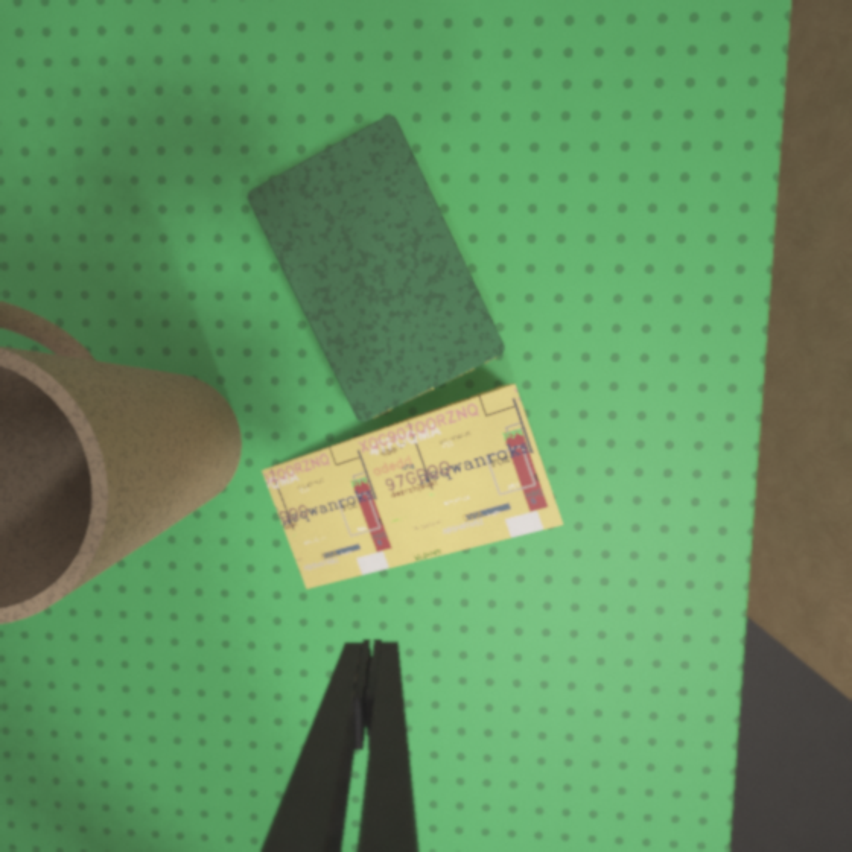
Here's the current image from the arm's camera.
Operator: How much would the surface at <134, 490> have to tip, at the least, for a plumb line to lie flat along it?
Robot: approximately 4°
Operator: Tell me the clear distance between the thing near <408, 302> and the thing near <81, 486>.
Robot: approximately 5.5 centimeters
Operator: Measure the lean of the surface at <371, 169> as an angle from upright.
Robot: approximately 90°
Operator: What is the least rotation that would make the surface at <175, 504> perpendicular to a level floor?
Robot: approximately 4°
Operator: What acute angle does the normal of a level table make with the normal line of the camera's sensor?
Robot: approximately 6°
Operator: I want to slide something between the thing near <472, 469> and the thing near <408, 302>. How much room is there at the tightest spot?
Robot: approximately 0.6 centimeters
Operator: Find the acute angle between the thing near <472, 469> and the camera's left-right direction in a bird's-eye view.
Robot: approximately 20°
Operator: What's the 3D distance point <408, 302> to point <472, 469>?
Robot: approximately 7.5 centimeters
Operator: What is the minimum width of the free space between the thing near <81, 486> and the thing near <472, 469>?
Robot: approximately 1.2 centimeters
